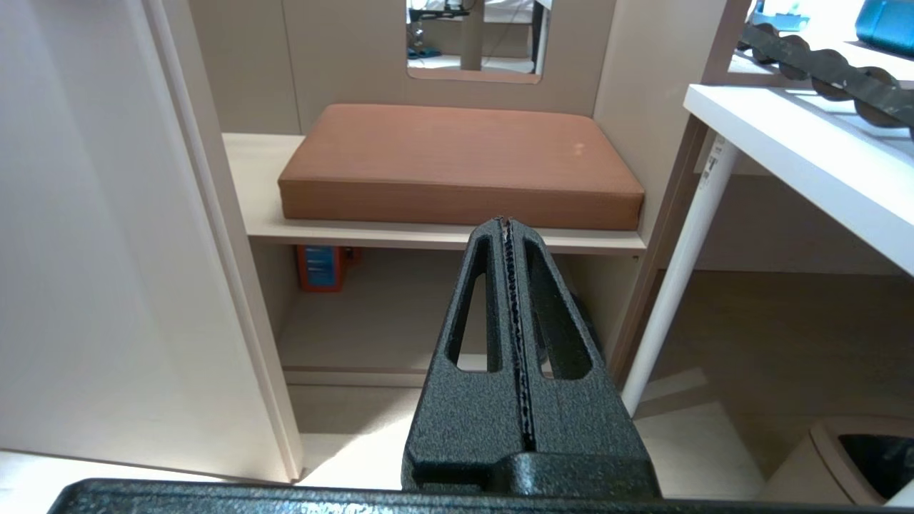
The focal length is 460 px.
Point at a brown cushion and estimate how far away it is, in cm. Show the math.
Location: (395, 163)
Opposite edges: (290, 159), (629, 172)
Size in pixels = sqrt((629 - 290)^2 + (172 - 159)^2) = 339 px
Real size: about 69.0 cm
Distance = focal length * real size / size in pixels = 460 * 69.0 / 339 = 93.6 cm
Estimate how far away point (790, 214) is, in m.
1.431
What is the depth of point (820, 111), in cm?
62.5
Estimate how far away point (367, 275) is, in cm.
133.0
